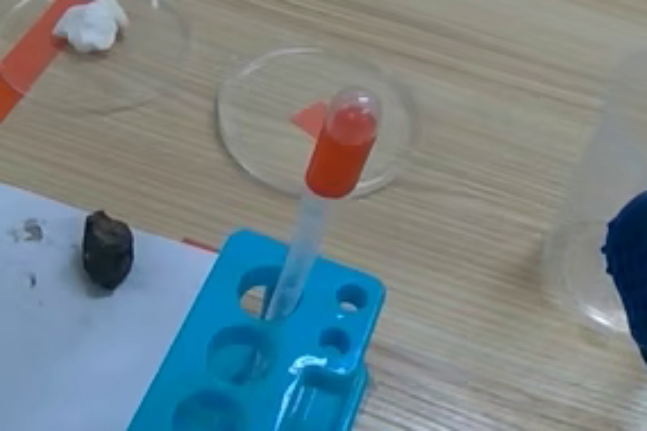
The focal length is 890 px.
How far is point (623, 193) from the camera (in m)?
0.298
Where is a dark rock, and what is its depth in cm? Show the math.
Location: (107, 246)
Endpoints: (107, 216), (107, 289)
Size in the image = 289 − 216 = 73 px
Real size ≈ 2.7 cm
Depth = focal length × real size / size in the image = 890 × 2.7 / 73 = 32.9 cm
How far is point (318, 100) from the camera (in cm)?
41.3
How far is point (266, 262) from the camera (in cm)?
26.2
